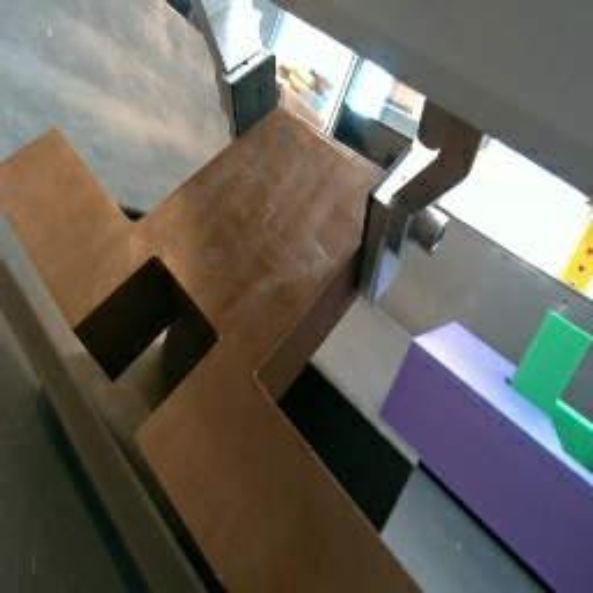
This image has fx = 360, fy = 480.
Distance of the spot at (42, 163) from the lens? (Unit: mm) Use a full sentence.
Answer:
The spot at (42, 163) has a depth from the camera of 128 mm.
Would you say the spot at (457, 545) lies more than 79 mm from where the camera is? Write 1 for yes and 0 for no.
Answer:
1
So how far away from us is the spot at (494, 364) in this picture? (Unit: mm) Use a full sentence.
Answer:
The distance between the lens and the spot at (494, 364) is 344 mm.
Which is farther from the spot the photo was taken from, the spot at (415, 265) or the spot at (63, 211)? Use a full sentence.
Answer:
As for the spot at (415, 265) and the spot at (63, 211), the farther away is the spot at (415, 265).
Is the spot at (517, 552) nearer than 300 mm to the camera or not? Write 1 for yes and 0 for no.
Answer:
1
